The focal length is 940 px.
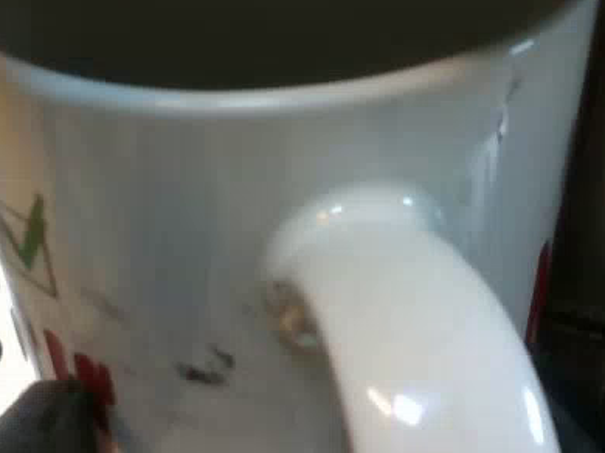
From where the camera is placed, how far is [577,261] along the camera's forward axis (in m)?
0.192

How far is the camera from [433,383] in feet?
0.251

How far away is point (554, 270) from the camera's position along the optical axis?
195 mm

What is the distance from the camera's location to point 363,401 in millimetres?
76

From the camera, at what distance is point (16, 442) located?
0.099 meters

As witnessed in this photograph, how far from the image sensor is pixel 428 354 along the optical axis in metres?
0.078

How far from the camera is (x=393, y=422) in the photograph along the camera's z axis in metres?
0.075

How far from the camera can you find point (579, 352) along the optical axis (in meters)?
0.197

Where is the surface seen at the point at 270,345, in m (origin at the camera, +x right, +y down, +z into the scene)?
(-0.003, 0.012, 0.096)

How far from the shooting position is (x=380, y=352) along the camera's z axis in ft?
0.258
